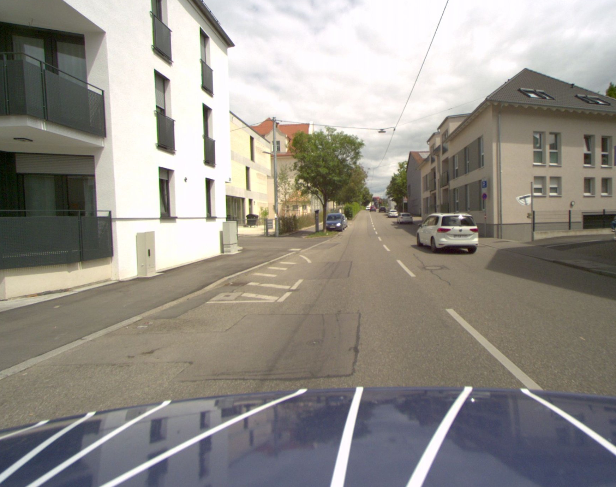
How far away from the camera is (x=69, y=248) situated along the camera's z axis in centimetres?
787

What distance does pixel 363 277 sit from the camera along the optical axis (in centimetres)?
911

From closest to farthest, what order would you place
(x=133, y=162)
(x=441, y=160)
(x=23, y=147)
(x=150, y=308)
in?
(x=150, y=308) → (x=23, y=147) → (x=133, y=162) → (x=441, y=160)

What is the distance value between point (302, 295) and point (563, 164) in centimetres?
2097

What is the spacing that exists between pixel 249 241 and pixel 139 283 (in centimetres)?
1286

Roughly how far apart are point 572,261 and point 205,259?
525 inches

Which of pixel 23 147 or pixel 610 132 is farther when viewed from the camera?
pixel 610 132

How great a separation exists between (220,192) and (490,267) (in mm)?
11183

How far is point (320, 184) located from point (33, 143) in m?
17.9

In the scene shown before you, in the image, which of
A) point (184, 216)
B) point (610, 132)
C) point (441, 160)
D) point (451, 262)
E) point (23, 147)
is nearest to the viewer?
point (23, 147)

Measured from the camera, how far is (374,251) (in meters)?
14.8

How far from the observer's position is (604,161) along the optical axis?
19.2 meters

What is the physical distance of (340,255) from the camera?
46.2 ft

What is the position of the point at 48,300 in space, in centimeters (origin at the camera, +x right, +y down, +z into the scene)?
(-527, 116, 780)

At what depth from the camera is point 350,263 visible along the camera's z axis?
1161 cm

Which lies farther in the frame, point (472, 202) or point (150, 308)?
point (472, 202)

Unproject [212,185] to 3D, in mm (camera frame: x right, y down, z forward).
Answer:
(-3797, -2428, 14091)

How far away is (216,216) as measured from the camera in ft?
46.9

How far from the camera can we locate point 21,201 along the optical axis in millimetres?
8946

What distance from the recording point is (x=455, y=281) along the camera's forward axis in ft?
25.1

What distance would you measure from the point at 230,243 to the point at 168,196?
373 cm

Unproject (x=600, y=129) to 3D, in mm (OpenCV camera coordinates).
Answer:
(19856, -7666, 18414)

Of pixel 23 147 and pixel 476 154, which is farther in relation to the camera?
pixel 476 154
